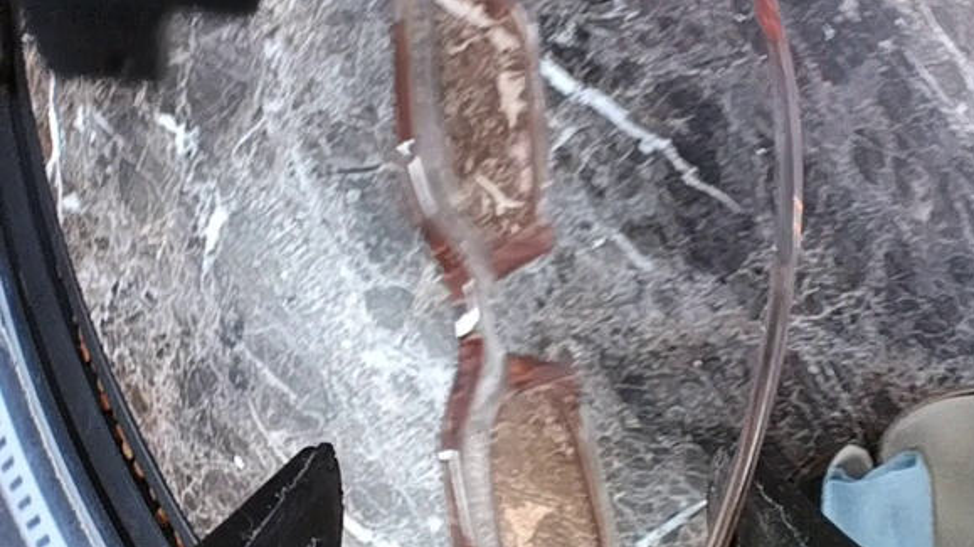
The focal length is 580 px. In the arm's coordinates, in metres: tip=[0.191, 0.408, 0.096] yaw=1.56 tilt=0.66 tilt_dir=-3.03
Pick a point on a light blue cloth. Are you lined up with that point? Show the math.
Light blue cloth: at (884, 510)
Going straight down, the gripper lands at: (550, 405)
Offset right in the picture ≈ 0.108 m
Offset up in the picture ≈ -0.040 m
Picture right, in the arm's axes = (cos(yaw), sin(yaw)) = (cos(1.56), sin(1.56)) = (0.011, 1.000)
Picture up, in the arm's axes = (-sin(yaw), cos(yaw)) = (-1.000, 0.011)
Move = offset right * picture right + offset up * picture up = 0.108 * (0.011, 1.000) + (-0.040) * (-1.000, 0.011) = (0.041, 0.108) m
Goal = tip + move = (0.191, 0.408) + (0.041, 0.108) = (0.232, 0.516) m
Length of the move = sqrt(0.041^2 + 0.108^2) = 0.116 m
Lined up (within 0.02 m)? 0.116 >= 0.02, so no
